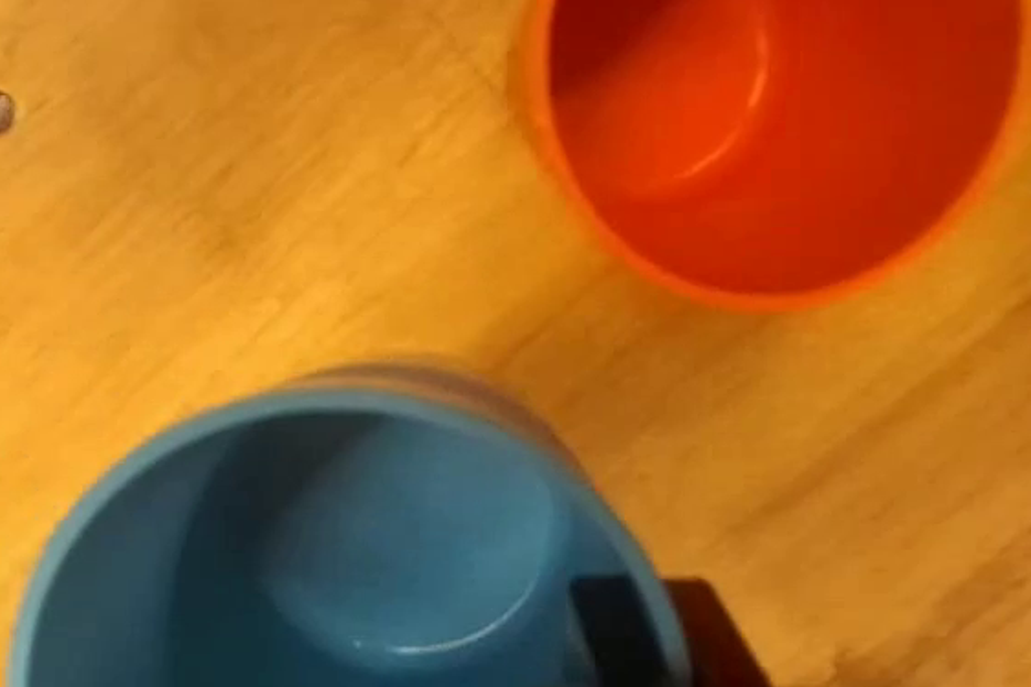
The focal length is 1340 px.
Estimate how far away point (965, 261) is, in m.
0.305
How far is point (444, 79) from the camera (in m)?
0.285
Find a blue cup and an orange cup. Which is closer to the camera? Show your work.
Blue cup: pixel (304, 572), depth ≈ 22.8 cm
Orange cup: pixel (777, 41), depth ≈ 28.1 cm
Depths: 22.8 < 28.1
Closer to the camera: blue cup
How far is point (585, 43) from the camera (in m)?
0.282
